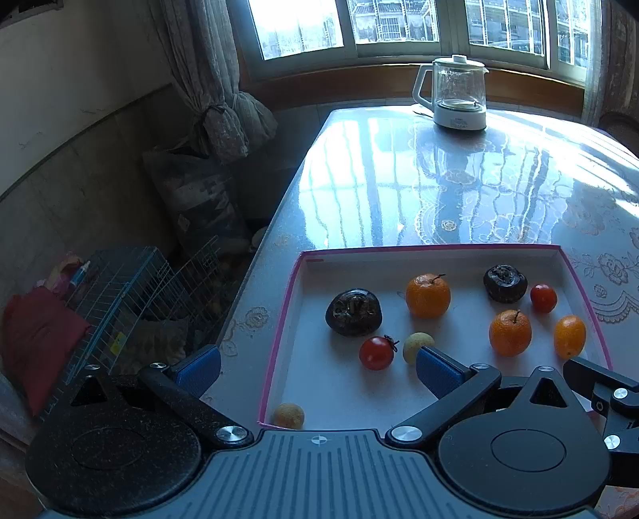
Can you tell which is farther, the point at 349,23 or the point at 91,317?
the point at 349,23

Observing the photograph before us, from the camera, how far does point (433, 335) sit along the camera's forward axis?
24.9 centimetres

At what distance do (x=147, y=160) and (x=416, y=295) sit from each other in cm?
147.4

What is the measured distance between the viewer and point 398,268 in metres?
0.303

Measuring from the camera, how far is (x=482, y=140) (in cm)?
52.3

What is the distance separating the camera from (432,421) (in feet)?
0.211

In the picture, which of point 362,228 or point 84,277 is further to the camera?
point 84,277

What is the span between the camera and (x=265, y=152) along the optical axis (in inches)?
52.49

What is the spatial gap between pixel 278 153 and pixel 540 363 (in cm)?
136.2

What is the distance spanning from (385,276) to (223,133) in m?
1.014

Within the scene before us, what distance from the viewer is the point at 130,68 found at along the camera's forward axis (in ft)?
3.344

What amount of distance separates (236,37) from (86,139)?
82.8cm

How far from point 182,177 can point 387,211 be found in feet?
4.062

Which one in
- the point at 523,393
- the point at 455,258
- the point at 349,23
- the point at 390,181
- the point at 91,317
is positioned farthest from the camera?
the point at 349,23

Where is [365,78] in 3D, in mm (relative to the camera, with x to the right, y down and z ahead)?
(189, -813, 1019)

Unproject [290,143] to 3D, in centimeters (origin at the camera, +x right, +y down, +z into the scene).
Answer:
(-13.2, -62.1, 128.3)

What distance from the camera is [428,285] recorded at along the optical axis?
0.246 meters

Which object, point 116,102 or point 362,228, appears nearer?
point 362,228

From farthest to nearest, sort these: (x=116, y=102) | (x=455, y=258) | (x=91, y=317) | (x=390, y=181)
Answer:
(x=116, y=102) > (x=91, y=317) > (x=390, y=181) > (x=455, y=258)

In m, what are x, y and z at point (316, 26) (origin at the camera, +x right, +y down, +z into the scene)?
(-0.011, -1.081, 0.953)

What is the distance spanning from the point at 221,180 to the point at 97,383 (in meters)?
1.467

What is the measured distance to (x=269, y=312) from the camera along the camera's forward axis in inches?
12.06

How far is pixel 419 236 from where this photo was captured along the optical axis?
346 mm
